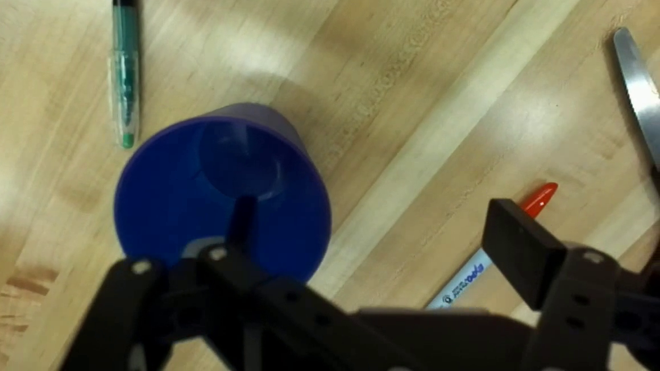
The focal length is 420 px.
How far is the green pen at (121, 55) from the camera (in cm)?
21.0
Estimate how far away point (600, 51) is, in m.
0.23
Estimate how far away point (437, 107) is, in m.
0.24
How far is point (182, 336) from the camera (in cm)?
11.4
